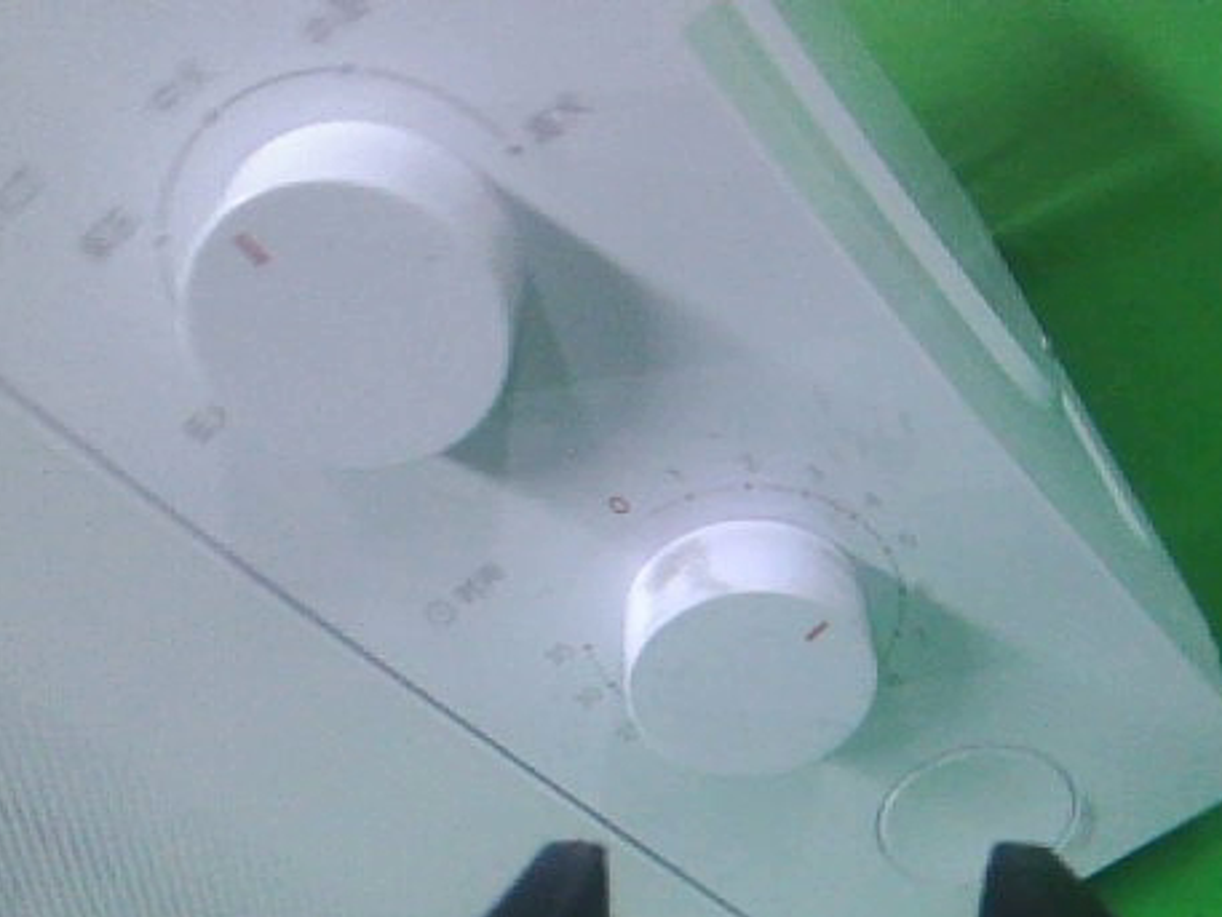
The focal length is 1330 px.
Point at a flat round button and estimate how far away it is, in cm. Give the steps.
Pixel: (977, 808)
Opposite edges: (879, 847), (1068, 778)
Size in pixels = √((1068 − 879)² + (847 − 778)²) = 201 px
Actual size ≈ 3.5 cm
Distance from the camera = focal length × actual size / size in pixels = 1330 × 3.5 / 201 = 23.2 cm
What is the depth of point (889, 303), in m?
0.18
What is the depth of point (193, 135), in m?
0.15
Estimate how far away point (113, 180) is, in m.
0.16
